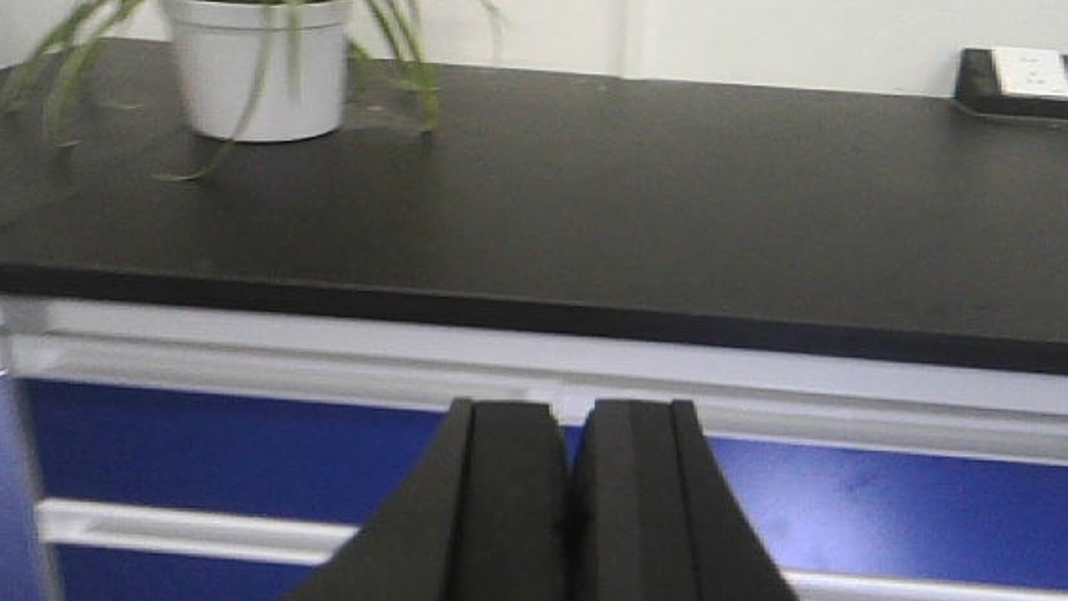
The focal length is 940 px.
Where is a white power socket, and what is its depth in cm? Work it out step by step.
Pixel: (1029, 73)
Edges: (995, 70), (1067, 73)
Size in pixels = √((1067 - 995)² + (73 - 70)²) = 72 px
Actual size ≈ 8.7 cm
Depth = focal length · actual size / size in pixels = 940 · 8.7 / 72 = 113.6 cm
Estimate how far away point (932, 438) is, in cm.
64.1
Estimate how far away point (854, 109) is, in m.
1.15
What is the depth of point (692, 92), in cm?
117.8
